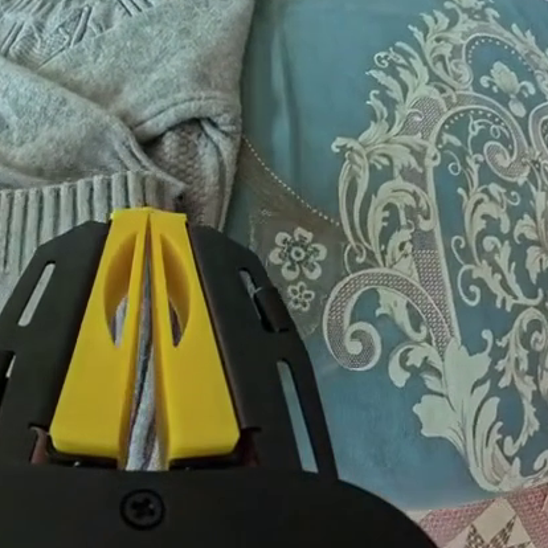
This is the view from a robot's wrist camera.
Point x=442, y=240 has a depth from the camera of 0.265 meters.
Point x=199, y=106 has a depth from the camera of 0.246 meters.
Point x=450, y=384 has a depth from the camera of 0.240 meters.
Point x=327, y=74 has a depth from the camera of 0.294 meters.
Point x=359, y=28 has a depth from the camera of 0.306 meters.
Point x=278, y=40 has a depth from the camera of 0.301 meters.
